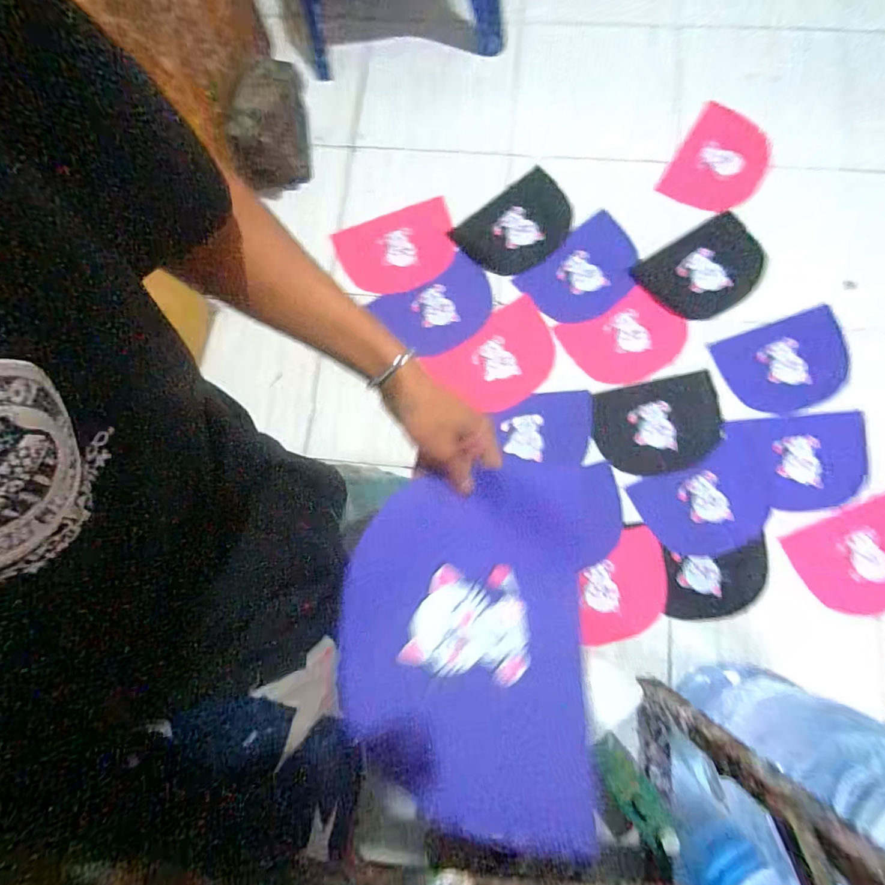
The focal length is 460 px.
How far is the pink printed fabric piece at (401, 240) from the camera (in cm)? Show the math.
Endpoints: (338, 262), (451, 221)
True span ≈ 28.9 cm
Span in pixels = √((451 - 338)² + (262 - 221)²) = 120 px
Depth = focal length · true span / span in pixels = 460 · 28.9 / 120 = 110.8 cm
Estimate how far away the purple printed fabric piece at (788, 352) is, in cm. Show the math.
Endpoints: (727, 385), (846, 343)
True span ≈ 27.5 cm
Span in pixels = √((846 - 727)² + (385 - 343)²) = 126 px
Depth = focal length · true span / span in pixels = 460 · 27.5 / 126 = 100.4 cm
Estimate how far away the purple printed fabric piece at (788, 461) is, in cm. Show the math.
Endpoints: (733, 461), (868, 461)
True span ≈ 28.3 cm
Span in pixels = 868 - 733 = 135 px
Depth = focal length · true span / span in pixels = 460 · 28.3 / 135 = 96.4 cm
